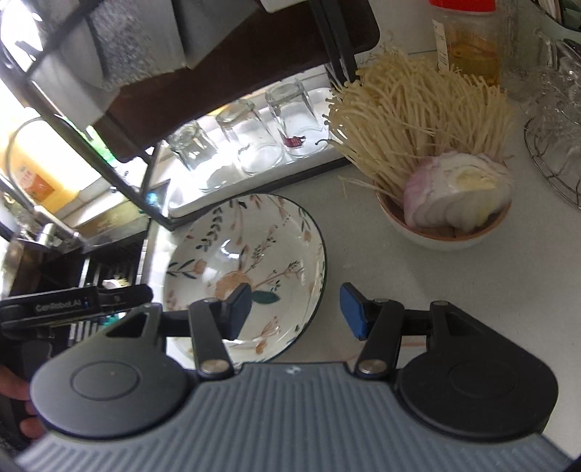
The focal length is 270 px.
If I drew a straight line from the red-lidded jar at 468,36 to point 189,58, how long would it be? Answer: 13 inches or so.
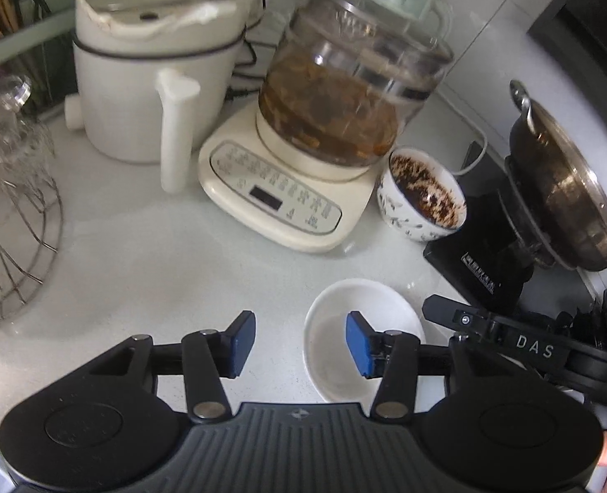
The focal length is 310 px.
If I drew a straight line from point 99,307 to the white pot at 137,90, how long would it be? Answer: 7 inches or so.
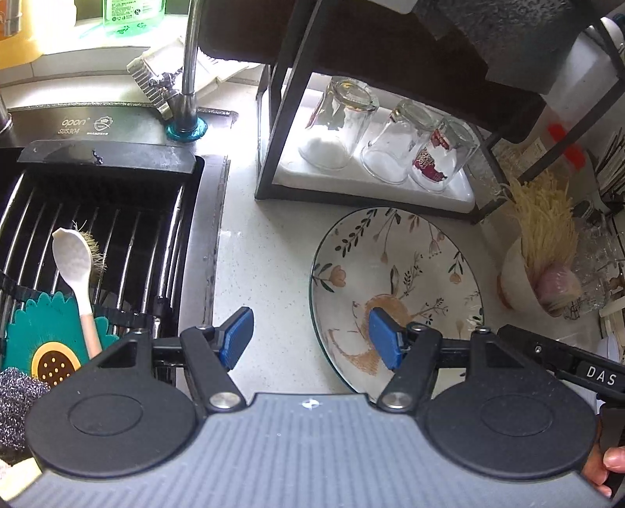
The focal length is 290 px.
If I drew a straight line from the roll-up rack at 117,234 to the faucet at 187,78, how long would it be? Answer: 7 inches or so.
